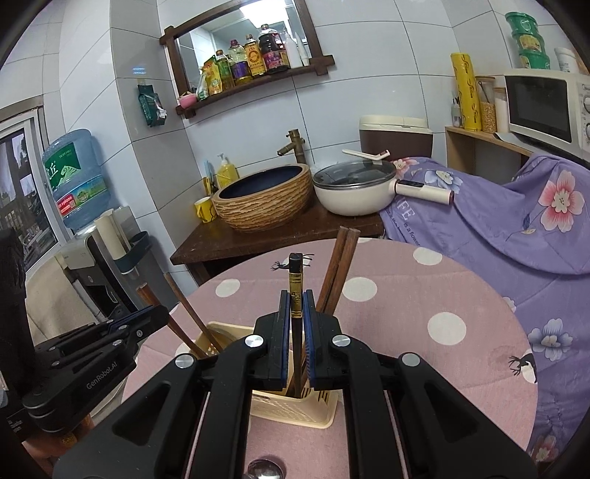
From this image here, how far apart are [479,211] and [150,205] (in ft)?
3.743

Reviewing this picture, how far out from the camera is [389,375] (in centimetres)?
6.3

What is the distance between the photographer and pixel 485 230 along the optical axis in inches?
17.73

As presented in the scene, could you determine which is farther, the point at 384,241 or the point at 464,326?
the point at 384,241

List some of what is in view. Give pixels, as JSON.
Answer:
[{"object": "black chopstick", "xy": [295, 283]}]

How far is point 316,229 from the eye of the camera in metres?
0.699

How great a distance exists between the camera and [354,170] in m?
0.714

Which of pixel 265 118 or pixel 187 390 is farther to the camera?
pixel 265 118

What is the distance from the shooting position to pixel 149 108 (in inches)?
26.61

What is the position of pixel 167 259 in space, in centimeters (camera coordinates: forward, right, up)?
(90.5, -57.4, -9.8)

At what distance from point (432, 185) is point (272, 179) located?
2.160ft

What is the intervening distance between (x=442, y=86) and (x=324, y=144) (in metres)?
0.697

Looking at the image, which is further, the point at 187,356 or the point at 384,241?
the point at 384,241

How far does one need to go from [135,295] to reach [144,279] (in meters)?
0.092

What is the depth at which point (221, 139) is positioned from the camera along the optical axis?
101.1 centimetres

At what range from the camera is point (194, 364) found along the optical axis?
0.062m

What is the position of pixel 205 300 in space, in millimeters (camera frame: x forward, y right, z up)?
(527, -226, -160)

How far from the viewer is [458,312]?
1.003 ft
